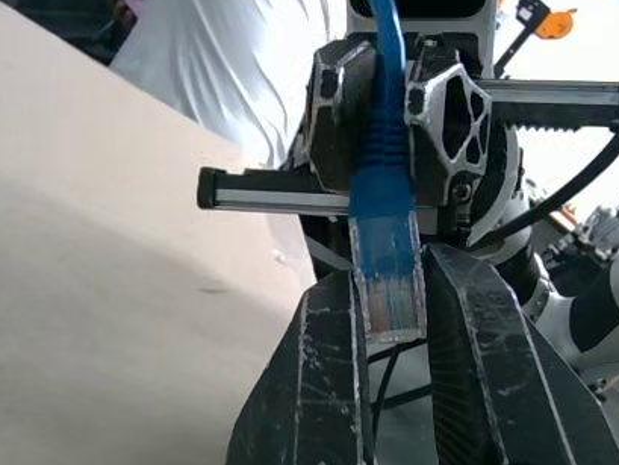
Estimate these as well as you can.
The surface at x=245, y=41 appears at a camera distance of 0.920 metres.
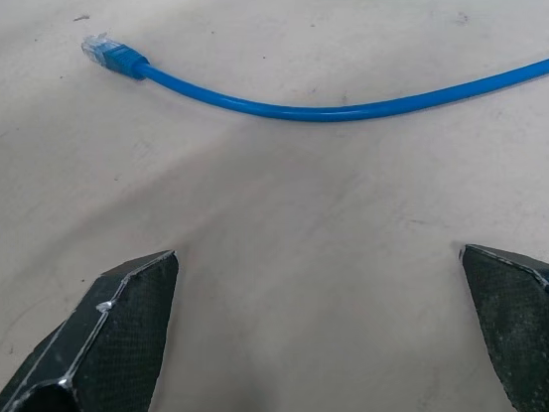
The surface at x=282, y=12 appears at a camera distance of 0.186 metres.
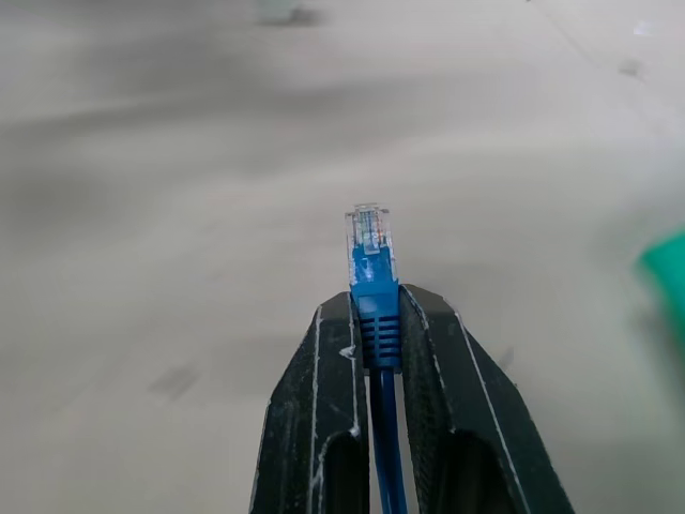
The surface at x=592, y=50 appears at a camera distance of 0.219 metres.
